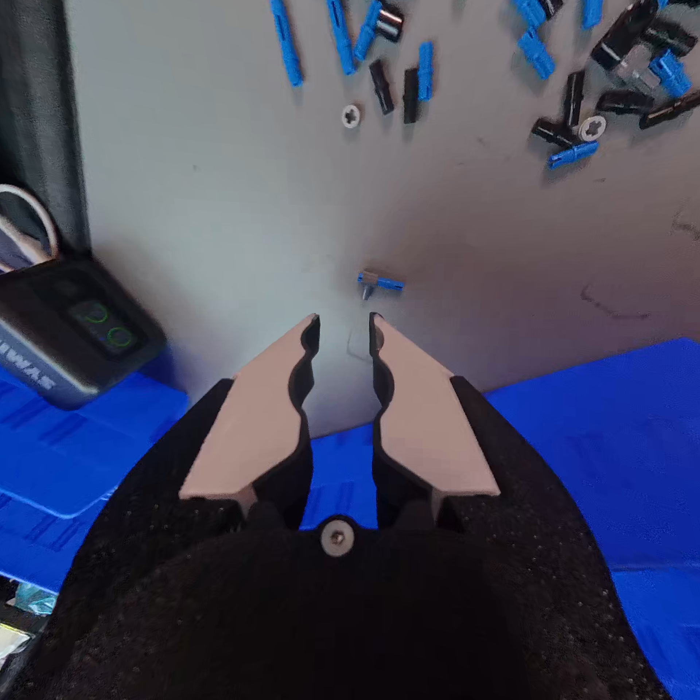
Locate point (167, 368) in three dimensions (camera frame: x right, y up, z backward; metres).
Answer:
(-0.142, -0.014, -0.228)

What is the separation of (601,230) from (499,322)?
56 mm

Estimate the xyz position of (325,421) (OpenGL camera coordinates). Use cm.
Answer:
(-1.9, -5.5, -22.7)

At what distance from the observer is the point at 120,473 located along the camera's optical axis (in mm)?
172

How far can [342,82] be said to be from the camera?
118 mm

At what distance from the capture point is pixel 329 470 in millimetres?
192

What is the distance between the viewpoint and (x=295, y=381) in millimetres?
96

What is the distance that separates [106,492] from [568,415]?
0.790 ft

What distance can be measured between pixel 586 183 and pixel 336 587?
0.162 m

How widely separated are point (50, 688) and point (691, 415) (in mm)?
180

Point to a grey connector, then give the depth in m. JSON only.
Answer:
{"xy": [378, 282], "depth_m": 0.153}

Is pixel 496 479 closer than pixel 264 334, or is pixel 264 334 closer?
pixel 496 479

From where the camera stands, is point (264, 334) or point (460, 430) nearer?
point (460, 430)

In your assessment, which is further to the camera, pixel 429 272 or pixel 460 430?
pixel 429 272

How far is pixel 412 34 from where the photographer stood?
107mm

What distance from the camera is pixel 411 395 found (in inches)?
3.49

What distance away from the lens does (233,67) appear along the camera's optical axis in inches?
4.80

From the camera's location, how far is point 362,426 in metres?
0.216
